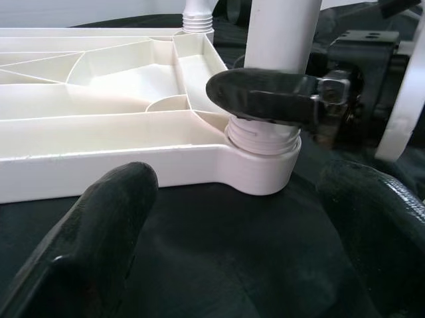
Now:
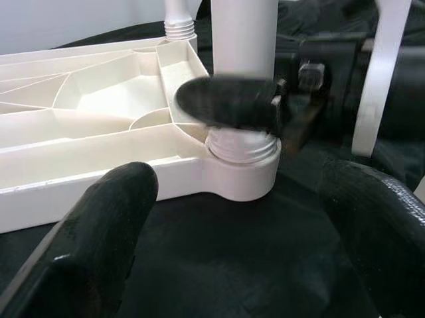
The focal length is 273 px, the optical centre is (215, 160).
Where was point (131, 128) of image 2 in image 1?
[148, 110]
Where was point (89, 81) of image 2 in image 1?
[102, 63]
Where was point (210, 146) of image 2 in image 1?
[230, 135]
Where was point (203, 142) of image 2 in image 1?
[222, 130]
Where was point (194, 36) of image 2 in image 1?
[212, 30]
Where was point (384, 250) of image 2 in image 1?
on the gripper
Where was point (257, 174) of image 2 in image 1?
[276, 167]
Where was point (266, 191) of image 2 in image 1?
[283, 185]
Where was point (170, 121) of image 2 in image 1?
[187, 108]
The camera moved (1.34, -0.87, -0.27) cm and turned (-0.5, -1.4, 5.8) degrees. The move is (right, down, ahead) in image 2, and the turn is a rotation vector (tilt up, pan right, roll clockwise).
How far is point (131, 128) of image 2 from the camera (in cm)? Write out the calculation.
In image 1: (148, 110)
Lens distortion: small
With the camera's turn undone = (148, 110) rotated by (0.5, 1.4, -5.8) degrees = (150, 115)
Shift in x = 150 - 131 = 19 px
Pixels from centre = 150 - 215 = -65 px
Depth = (focal length * move right - pixels from centre * move ahead) / shift = (273 * 1.34 - (-65) * (-0.27)) / 19 = (365.82 - 17.55) / 19 = 348.27 / 19 = 18.3 cm
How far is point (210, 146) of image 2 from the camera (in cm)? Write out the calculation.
In image 1: (230, 135)
Lens distortion: small
With the camera's turn undone = (230, 135) rotated by (0.5, 1.4, -5.8) degrees = (234, 131)
Shift in x = 234 - 210 = 24 px
Pixels from centre = 234 - 215 = 19 px
Depth = (focal length * move right - pixels from centre * move ahead) / shift = (273 * 1.34 - 19 * (-0.27)) / 24 = (365.82 - (-5.13)) / 24 = 370.95 / 24 = 15.5 cm
